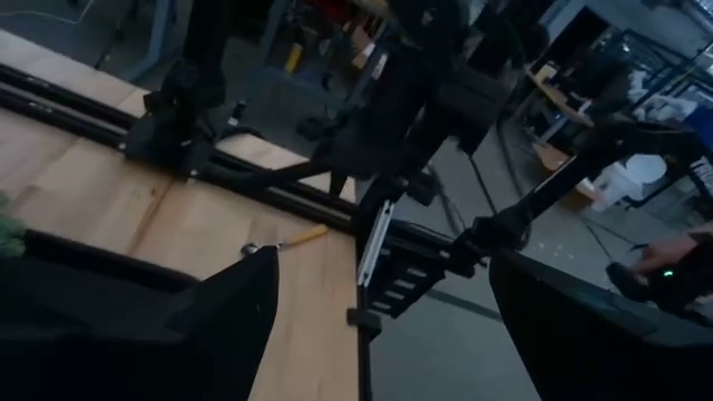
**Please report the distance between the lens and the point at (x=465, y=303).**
84.3 in.

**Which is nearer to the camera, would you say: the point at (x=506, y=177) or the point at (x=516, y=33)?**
The point at (x=516, y=33).

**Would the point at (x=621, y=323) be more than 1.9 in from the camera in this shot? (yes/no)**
Yes.

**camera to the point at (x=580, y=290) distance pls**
3.0 in.

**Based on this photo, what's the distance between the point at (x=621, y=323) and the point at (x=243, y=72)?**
116.5 in.

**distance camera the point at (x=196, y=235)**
20.7 in.

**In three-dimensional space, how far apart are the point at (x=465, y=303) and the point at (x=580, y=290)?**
87.4 in.

